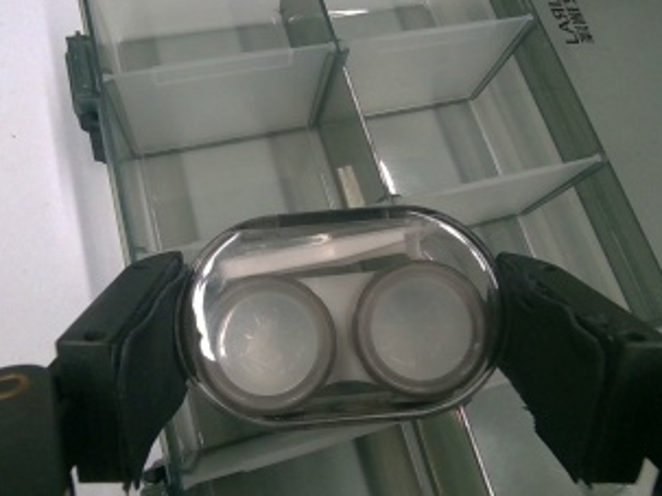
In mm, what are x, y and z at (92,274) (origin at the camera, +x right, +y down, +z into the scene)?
(-73, 8, 141)

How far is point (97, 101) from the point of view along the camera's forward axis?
0.121m

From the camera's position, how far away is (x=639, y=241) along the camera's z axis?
0.435 feet

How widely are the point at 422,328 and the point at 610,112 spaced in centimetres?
15.1

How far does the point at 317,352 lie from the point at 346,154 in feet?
0.264

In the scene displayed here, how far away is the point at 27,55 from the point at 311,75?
0.103 meters

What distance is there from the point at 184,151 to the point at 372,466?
0.115m

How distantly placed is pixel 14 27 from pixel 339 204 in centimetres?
13.1

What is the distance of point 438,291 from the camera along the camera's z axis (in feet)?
0.264

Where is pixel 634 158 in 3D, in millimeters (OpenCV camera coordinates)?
(111, -33, 182)

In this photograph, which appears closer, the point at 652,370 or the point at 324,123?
the point at 652,370

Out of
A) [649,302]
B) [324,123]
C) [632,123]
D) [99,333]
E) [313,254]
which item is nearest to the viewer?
[99,333]

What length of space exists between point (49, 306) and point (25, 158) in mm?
51

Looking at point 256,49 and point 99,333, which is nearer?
point 99,333

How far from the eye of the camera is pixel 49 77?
0.157m

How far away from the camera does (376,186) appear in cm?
12.5

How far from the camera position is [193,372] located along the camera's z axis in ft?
0.251

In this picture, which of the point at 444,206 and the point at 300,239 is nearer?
the point at 300,239

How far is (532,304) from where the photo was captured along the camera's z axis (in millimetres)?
79

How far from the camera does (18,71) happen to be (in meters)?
0.155

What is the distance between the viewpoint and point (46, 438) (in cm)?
4.7

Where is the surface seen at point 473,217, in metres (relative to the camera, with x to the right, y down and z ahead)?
(0.045, -0.010, 0.157)

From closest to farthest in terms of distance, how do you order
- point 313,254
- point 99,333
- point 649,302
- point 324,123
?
point 99,333, point 313,254, point 649,302, point 324,123
